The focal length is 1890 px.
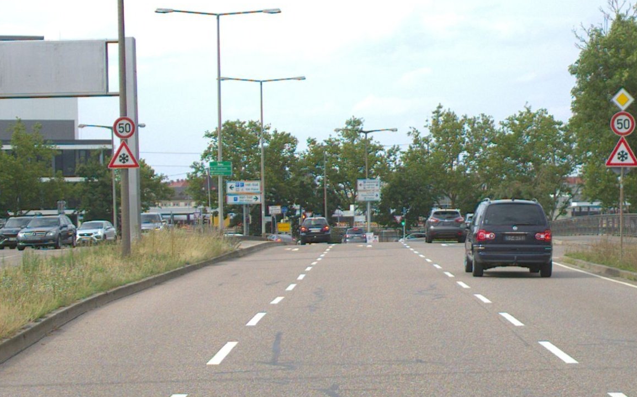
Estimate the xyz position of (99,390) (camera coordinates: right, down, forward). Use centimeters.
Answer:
(-180, 158, 1563)

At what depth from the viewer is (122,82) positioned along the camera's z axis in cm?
6072

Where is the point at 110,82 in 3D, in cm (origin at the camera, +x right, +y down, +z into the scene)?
(-665, -369, 6076)

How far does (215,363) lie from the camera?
18.4 meters

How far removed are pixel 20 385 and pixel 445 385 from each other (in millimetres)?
3626

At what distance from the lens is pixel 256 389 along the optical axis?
15877 mm

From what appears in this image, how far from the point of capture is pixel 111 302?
29.2 m

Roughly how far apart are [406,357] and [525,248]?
71.1 ft

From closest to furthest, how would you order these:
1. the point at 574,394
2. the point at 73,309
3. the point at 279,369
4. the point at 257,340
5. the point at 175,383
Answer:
the point at 574,394 → the point at 175,383 → the point at 279,369 → the point at 257,340 → the point at 73,309

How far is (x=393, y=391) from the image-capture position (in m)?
15.7

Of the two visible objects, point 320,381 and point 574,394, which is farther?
point 320,381

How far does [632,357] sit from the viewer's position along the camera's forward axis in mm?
19081

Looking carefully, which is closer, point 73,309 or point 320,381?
point 320,381

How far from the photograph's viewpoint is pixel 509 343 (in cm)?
2112

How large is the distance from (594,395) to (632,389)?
2.08 ft

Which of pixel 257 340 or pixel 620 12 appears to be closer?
pixel 257 340

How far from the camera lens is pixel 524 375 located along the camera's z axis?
1699 centimetres

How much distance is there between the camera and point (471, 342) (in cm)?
2119

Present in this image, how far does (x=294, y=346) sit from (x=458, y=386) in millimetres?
4629

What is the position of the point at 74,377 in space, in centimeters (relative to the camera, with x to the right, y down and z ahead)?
(-220, 161, 1710)

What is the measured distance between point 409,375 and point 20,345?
13.8 ft

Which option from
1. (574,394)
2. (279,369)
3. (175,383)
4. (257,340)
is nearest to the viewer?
(574,394)

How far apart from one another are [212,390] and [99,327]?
872 centimetres
